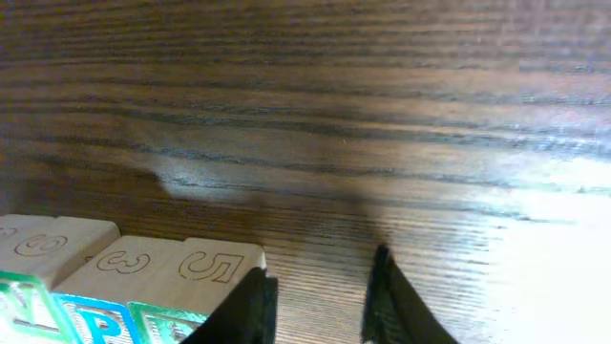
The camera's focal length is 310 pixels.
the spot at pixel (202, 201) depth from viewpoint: 10.5 cm
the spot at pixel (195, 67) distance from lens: 8.6 cm
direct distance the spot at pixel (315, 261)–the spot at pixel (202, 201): 4.3 cm
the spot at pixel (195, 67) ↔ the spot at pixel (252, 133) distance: 2.4 cm
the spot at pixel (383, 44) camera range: 7.2 cm
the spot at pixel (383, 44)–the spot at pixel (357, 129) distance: 2.1 cm
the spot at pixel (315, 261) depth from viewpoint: 10.3 cm
